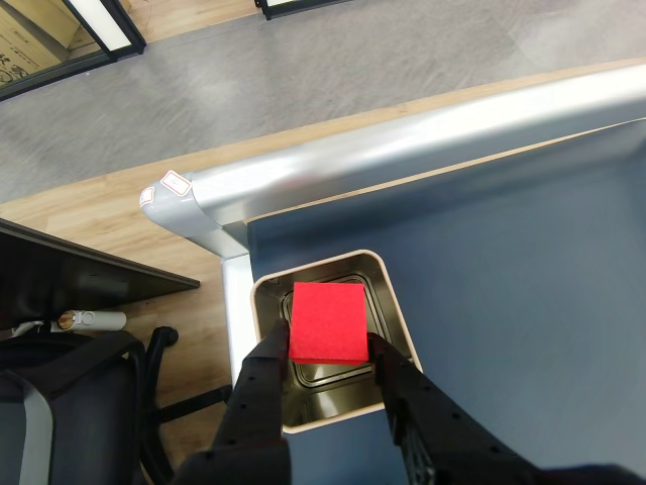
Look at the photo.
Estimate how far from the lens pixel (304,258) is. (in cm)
Approx. 19.2 centimetres
